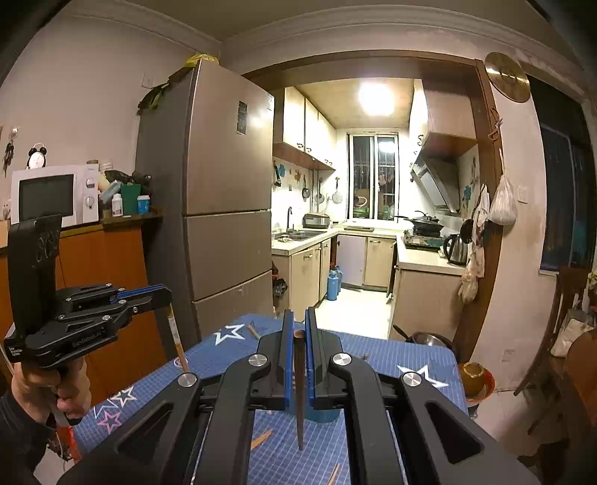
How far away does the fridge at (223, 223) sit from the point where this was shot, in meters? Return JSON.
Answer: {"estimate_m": 0.959}
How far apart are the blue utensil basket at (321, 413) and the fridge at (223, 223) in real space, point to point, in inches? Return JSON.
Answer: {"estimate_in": 32.4}
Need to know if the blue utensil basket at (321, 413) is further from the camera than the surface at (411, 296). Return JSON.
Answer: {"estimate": false}
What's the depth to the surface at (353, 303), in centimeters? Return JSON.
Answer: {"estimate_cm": 266.1}
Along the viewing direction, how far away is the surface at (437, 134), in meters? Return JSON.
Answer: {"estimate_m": 1.158}
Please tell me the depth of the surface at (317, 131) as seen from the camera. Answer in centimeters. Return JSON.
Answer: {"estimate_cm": 240.6}
